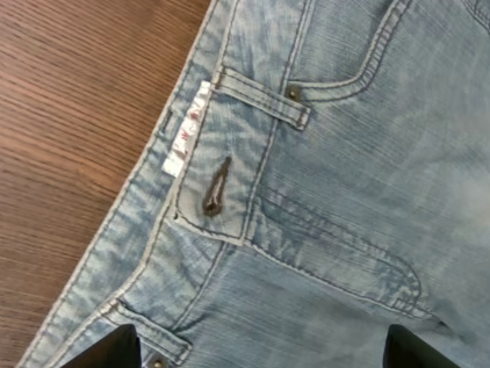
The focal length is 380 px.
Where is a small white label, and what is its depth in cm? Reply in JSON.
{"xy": [188, 129], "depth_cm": 19.6}
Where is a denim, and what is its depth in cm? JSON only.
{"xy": [429, 197], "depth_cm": 24.6}
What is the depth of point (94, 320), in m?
0.194
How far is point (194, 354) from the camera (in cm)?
21.0
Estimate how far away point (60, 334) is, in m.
0.192
